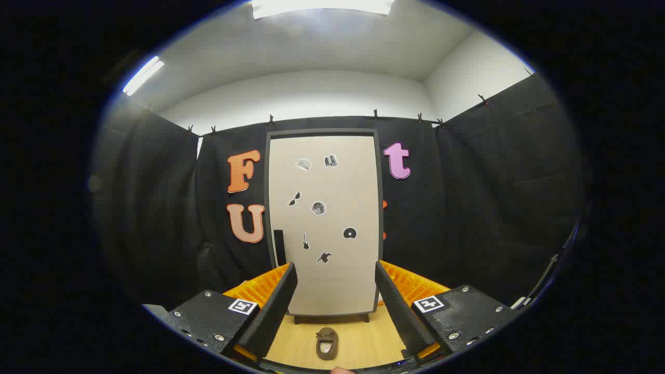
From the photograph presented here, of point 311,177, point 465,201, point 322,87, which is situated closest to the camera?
point 311,177

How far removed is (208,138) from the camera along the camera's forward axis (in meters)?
1.137

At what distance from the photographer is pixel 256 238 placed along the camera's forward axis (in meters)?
1.070

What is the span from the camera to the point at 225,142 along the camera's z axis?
3.750 ft

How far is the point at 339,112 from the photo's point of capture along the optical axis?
132.5cm

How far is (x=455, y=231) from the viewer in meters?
1.026

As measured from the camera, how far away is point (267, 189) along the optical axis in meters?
0.503

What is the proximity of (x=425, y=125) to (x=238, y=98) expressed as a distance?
1.878 m

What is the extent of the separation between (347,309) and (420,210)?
0.993 metres

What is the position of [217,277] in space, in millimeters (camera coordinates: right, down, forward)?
(-968, 777, 965)

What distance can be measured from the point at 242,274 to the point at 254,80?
220.5cm

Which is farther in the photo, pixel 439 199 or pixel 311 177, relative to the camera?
pixel 439 199

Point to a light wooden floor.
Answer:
[363, 343]

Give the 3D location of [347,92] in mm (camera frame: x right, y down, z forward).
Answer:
(98, -1104, 1352)

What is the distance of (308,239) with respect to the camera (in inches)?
20.04

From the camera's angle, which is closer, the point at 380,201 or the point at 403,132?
the point at 380,201

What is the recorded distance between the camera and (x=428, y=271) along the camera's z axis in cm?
113.0

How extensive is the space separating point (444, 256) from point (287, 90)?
2.196 meters
